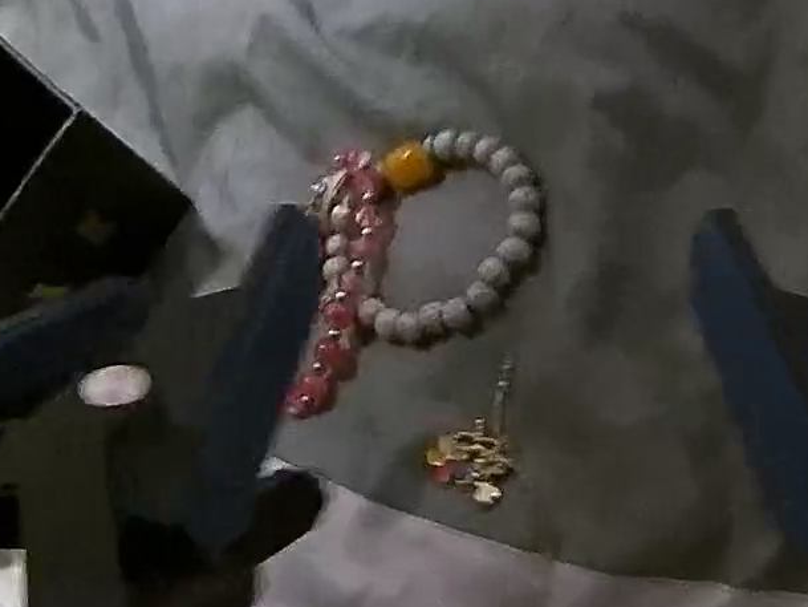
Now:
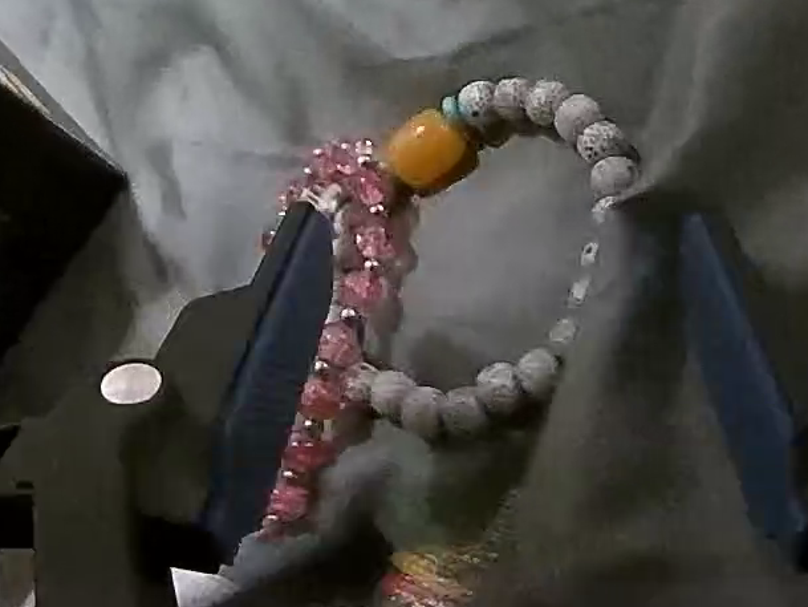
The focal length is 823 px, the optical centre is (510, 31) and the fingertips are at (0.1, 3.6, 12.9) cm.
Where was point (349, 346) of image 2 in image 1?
[357, 285]
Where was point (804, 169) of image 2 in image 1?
[651, 189]
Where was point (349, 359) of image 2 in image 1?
[358, 294]
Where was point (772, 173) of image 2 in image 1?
[630, 192]
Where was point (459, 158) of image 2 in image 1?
[429, 175]
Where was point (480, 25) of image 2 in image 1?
[433, 86]
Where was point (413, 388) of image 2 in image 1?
[400, 313]
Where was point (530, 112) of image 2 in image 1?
[475, 155]
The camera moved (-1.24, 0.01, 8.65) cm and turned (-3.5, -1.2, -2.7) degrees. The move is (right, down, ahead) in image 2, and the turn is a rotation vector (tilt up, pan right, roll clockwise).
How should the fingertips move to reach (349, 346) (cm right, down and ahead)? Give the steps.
Match in image 1: (357, 285)
Lens distortion: large, but it has little effect on this depth
Without the rotation = (357, 285) rotated by (3.5, 1.2, 2.7) degrees = (367, 223)
Disparity in y = 223 - 346 = -123 px
Pixels from centre = 223 - 31 = 192 px
Depth = (focal length * move down - pixels from centre * move ahead) / disparity = (823 * 0.01 - 192 * 8.65) / (-123) = (8.23 - 1660.8) / (-123) = -1652.57 / (-123) = 13.4 cm
Right of the camera ~ -2.8 cm
Down from the camera ~ 5.5 cm
From the fingertips = (right, down, depth) - fingertips = (-2.8, 5.5, 13.4) - (0.1, 3.6, 12.9) = (-2.9, 1.9, 0.5) cm
Between the fingers? no
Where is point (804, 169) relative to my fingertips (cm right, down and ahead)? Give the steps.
Match in image 1: (651, 189)
Lens distortion: too large to triangulate
Depth ~ 12.3 cm
Right of the camera ~ 4.7 cm
Down from the camera ~ 2.2 cm
From the fingertips = (right, down, depth) - fingertips = (4.7, 2.2, 12.3) - (0.1, 3.6, 12.9) = (4.6, -1.4, -0.6) cm
Between the fingers? maybe
